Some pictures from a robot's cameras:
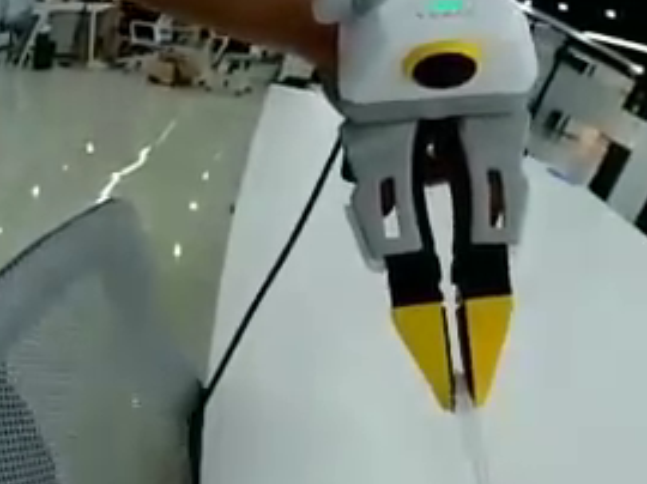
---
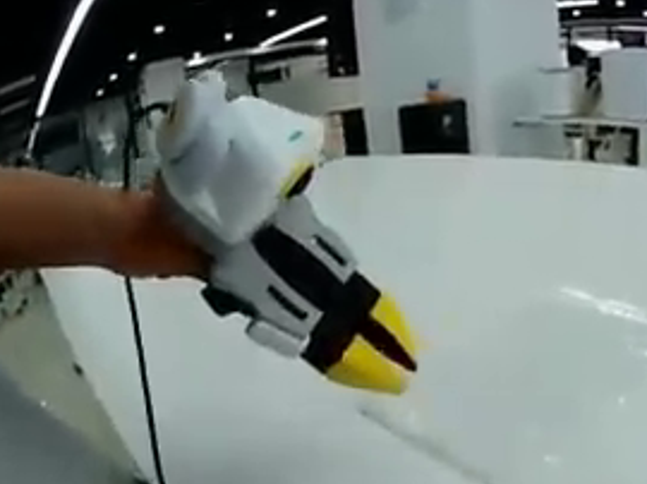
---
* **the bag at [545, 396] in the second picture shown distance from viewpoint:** 33.5 cm.
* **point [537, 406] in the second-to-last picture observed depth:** 45.4 cm.
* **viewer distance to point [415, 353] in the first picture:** 21.3 cm.
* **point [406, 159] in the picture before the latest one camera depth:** 22.0 cm.
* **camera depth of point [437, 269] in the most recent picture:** 62.3 cm.
